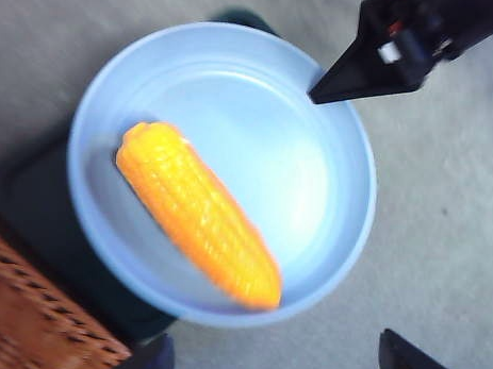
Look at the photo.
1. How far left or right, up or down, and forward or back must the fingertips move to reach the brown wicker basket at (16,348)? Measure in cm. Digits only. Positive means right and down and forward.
-17.0, 11.1, 16.2
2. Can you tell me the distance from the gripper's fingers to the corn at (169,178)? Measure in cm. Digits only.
20.4
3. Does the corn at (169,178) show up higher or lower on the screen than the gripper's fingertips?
higher
